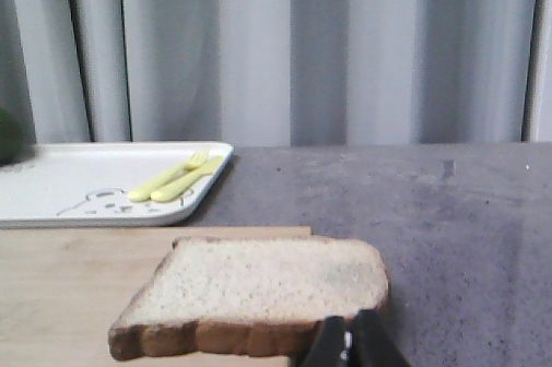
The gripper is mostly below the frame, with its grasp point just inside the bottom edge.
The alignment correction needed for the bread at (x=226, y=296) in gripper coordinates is 6.9 centimetres to the left and 7.7 centimetres down.
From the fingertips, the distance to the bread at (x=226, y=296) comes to 18.8 centimetres.
